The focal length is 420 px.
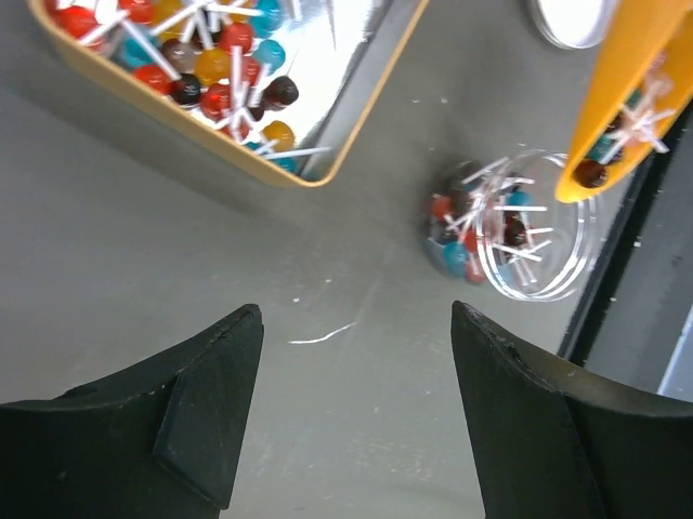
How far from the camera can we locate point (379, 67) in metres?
0.208

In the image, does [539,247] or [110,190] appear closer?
[110,190]

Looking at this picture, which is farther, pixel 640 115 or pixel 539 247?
pixel 539 247

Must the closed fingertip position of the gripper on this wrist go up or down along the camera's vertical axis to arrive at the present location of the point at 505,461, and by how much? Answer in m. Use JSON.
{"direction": "down", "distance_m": 0.026}

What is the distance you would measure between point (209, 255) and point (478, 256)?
5.80 inches

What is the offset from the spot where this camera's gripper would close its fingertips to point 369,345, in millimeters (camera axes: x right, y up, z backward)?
(10, -33, -110)

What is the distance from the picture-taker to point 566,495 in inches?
2.72

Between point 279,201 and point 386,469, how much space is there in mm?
190

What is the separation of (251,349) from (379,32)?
185mm

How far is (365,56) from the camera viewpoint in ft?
0.745

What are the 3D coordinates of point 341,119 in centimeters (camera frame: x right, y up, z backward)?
(-0.5, 7.0, -21.0)

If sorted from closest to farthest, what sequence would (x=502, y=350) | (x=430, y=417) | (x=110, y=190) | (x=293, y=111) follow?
1. (x=502, y=350)
2. (x=110, y=190)
3. (x=293, y=111)
4. (x=430, y=417)

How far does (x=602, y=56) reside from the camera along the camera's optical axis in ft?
0.574

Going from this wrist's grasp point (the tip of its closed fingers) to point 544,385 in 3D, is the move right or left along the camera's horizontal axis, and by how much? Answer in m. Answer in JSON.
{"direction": "right", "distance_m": 0.035}

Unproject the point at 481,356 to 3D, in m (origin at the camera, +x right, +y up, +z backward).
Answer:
(0.035, -0.026, -0.113)

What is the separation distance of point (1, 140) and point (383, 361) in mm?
218

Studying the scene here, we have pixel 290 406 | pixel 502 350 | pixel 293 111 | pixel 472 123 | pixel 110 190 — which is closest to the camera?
pixel 502 350

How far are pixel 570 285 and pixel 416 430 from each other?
170 mm

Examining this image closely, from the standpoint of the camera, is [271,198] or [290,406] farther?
[290,406]

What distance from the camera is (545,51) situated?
287mm

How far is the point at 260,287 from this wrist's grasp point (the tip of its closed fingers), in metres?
0.089

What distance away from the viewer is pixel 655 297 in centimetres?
38.5

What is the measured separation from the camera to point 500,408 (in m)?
0.098

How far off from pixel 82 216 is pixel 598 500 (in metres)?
0.203

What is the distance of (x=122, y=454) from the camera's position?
0.207 feet

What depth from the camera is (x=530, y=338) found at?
12.77 inches

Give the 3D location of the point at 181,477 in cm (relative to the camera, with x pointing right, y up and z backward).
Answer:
(-3.4, -4.3, -8.3)
